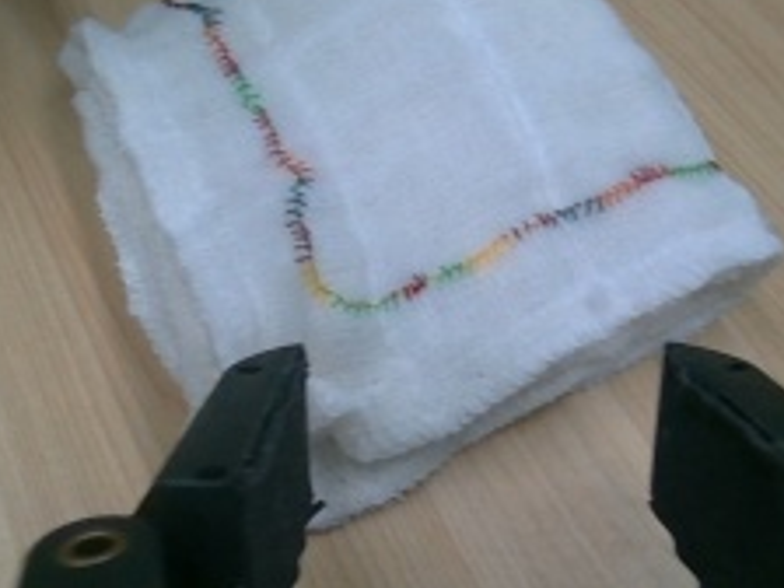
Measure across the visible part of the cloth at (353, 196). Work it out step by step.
True span ~ 13.5 cm
Edge pixels: (139, 314), (633, 43)
Span in pixels = sqrt((633 - 139)**2 + (314 - 43)**2) = 563 px
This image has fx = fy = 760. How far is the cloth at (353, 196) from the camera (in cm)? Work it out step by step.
Distance from the camera = focal length * true span / span in pixels = 760 * 13.5 / 563 = 18.2 cm
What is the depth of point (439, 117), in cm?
17.6
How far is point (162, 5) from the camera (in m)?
0.19
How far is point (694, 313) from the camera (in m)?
0.18
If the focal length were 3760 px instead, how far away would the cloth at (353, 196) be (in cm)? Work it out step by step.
Distance from the camera = focal length * true span / span in pixels = 3760 * 13.5 / 563 = 90.2 cm
